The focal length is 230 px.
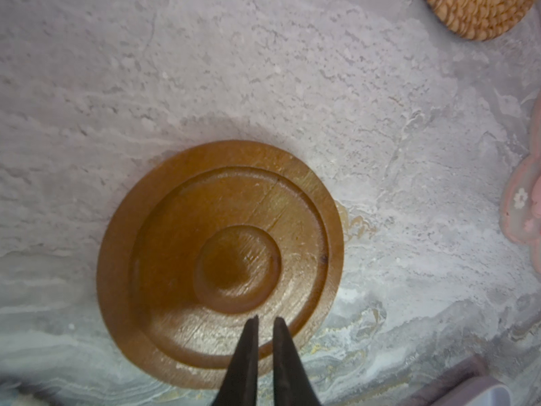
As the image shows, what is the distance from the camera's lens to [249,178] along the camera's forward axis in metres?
0.098

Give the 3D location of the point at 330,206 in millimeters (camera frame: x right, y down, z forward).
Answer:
(29, 2, 112)

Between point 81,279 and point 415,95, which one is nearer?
point 81,279

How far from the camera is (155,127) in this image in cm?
9.2

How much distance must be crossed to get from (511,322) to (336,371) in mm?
174

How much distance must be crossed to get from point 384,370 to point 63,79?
231 mm

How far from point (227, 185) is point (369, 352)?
0.143 meters

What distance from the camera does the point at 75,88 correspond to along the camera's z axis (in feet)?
0.267

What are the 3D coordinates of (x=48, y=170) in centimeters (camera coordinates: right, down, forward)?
(-8.3, -1.1, 8.3)

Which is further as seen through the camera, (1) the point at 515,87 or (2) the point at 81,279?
(1) the point at 515,87

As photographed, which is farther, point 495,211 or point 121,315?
point 495,211

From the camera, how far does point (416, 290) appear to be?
157 mm

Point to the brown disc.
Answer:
[218, 263]

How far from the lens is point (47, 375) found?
9.6cm

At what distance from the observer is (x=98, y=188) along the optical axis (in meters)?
0.089

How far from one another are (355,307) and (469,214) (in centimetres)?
10.2

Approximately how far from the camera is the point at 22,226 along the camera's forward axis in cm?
8.4

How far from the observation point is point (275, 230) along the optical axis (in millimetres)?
109
